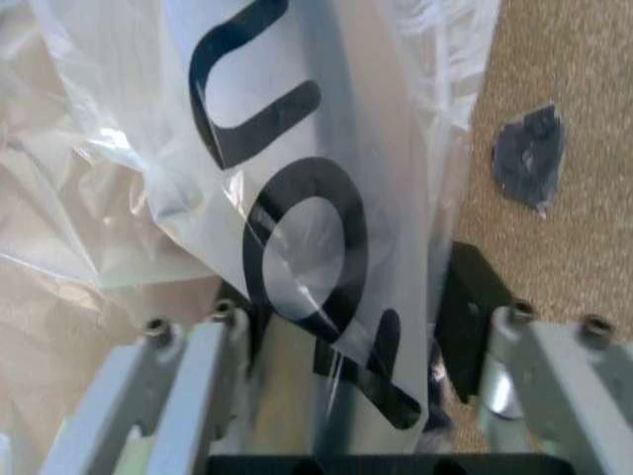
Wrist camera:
the surface at x=578, y=223 → the surface at x=623, y=303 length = 4.9cm
range the surface at x=620, y=149 to the surface at x=627, y=274 = 6.8cm
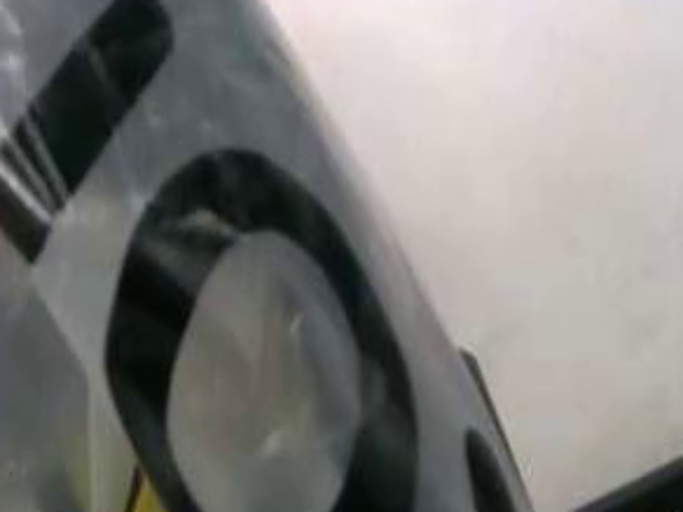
the surface at x=466, y=85 → the surface at x=508, y=372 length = 13.8cm
range the surface at x=490, y=66 to the surface at x=422, y=33 = 4.3cm
